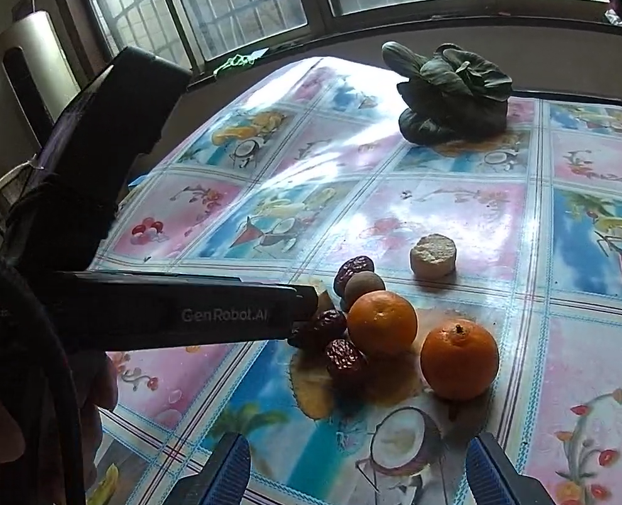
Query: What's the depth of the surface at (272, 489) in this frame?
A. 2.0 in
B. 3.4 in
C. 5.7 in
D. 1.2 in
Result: C
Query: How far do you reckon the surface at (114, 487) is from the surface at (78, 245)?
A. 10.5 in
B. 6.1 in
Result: B
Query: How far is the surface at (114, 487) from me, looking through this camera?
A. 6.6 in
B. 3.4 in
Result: A
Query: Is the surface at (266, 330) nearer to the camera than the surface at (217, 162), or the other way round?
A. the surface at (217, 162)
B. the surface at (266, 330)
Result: B
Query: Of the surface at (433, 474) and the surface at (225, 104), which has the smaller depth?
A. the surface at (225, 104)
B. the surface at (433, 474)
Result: B
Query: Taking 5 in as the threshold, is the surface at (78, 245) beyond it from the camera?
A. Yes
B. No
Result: B
